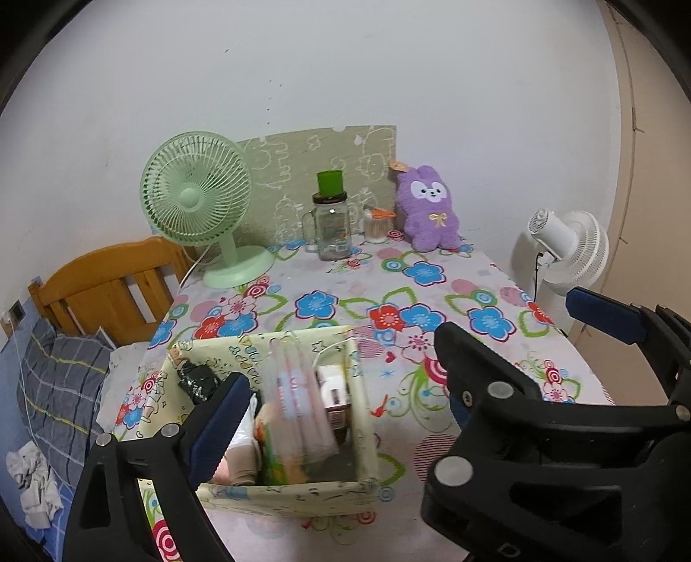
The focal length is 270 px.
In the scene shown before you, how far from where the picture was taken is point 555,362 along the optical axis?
0.292m

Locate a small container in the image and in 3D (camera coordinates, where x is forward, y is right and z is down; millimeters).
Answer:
[378, 225], at (604, 71, -179)

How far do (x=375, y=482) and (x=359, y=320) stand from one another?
11.15 inches

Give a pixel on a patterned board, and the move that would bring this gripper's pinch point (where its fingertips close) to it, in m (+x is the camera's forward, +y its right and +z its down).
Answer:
(320,156), offset (0.436, -0.067, -0.384)

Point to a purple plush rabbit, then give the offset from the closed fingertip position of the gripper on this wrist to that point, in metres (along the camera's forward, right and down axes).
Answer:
(428, 208), offset (0.422, 0.180, -0.245)

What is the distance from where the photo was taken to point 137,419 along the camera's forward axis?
0.845 feet

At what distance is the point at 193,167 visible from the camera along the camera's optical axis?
13.24 inches

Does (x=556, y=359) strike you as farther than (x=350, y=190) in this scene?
No

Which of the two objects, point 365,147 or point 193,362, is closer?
point 193,362

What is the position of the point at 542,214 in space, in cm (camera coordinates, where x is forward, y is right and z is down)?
(58.8, 56.2, -25.3)

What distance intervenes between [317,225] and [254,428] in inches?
16.49

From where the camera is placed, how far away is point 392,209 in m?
0.669

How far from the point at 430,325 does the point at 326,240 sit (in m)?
0.281

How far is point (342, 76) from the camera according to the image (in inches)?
17.73

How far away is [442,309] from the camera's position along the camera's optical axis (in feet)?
1.357

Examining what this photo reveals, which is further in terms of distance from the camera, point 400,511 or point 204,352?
point 204,352

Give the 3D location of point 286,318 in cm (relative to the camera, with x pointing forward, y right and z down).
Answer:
(42.5, -10.1, 2.7)

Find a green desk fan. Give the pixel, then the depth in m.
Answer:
(199, 203), 0.371 m

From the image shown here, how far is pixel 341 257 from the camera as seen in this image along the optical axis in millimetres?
569

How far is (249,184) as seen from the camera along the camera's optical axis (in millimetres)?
407

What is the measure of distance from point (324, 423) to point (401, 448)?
10.8 cm

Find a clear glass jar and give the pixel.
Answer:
(331,229)
